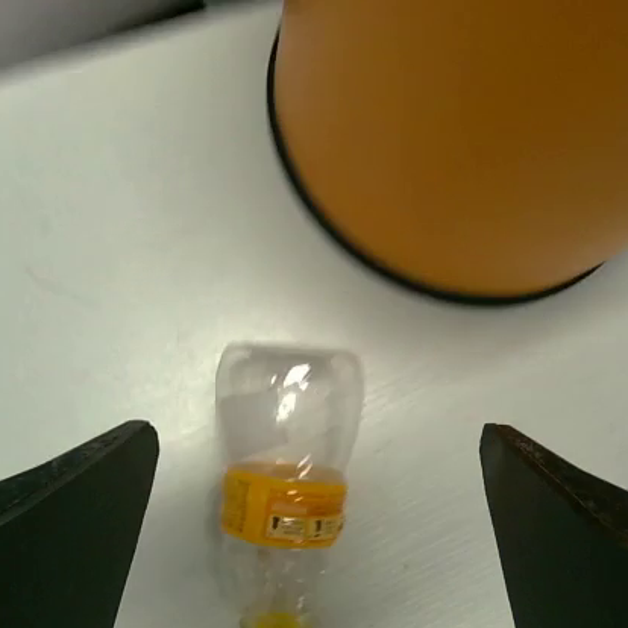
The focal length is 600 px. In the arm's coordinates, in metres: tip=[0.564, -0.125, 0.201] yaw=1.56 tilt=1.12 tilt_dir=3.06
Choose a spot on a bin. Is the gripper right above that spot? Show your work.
Bin: pixel (531, 137)
Going straight down, the gripper lands at: (283, 467)
Offset right in the picture ≈ 0.063 m
Offset up in the picture ≈ 0.092 m
Picture right, in the arm's axes = (cos(yaw), sin(yaw)) = (cos(1.56), sin(1.56)) = (0.011, 1.000)
Picture up, in the arm's axes = (-sin(yaw), cos(yaw)) = (-1.000, 0.011)
Move = offset right × picture right + offset up × picture up = 0.063 × (0.011, 1.000) + 0.092 × (-1.000, 0.011) = (-0.091, 0.064) m
New position = tip + move = (0.564, -0.125) + (-0.091, 0.064) = (0.473, -0.061) m
Distance to move = √((-0.091)² + 0.064²) = 0.111 m
Lined up (within 0.02 m)? 0.111 ≥ 0.02, so no
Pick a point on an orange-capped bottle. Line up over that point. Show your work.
Orange-capped bottle: pixel (284, 486)
Going straight down, the gripper lands at: (283, 467)
Offset right in the picture ≈ -0.001 m
Offset up in the picture ≈ -0.009 m
Picture right, in the arm's axes = (cos(yaw), sin(yaw)) = (cos(1.56), sin(1.56)) = (0.011, 1.000)
Picture up, in the arm's axes = (-sin(yaw), cos(yaw)) = (-1.000, 0.011)
Move = offset right × picture right + offset up × picture up = -0.001 × (0.011, 1.000) + (-0.009) × (-1.000, 0.011) = (0.009, -0.001) m
New position = tip + move = (0.564, -0.125) + (0.009, -0.001) = (0.573, -0.126) m
Distance to move = √(0.009² + (-0.001)²) = 0.009 m
Lined up already (within 0.02 m)? 0.009 < 0.02, so yes
